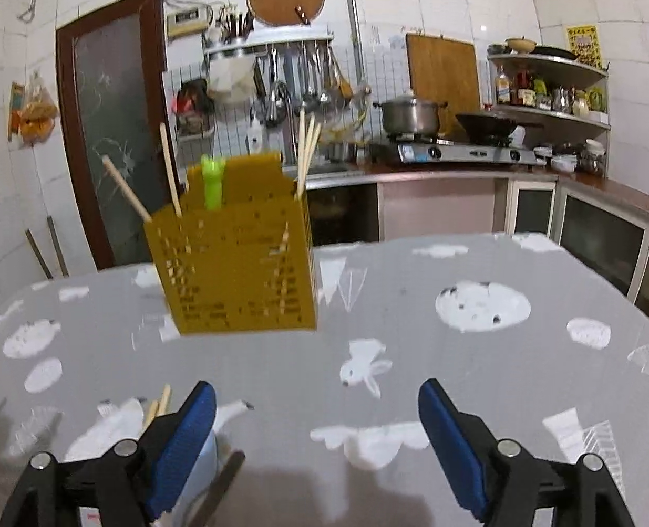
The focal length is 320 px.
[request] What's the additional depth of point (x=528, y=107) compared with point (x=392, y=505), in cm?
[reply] around 122.5 cm
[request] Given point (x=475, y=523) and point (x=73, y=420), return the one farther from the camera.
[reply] point (x=73, y=420)
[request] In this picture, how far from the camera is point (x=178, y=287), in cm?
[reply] around 29.4 cm
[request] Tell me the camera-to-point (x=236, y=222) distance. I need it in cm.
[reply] around 26.9 cm
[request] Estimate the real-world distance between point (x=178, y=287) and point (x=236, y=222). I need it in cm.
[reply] around 9.3 cm
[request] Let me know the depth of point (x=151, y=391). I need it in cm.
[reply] around 23.7 cm
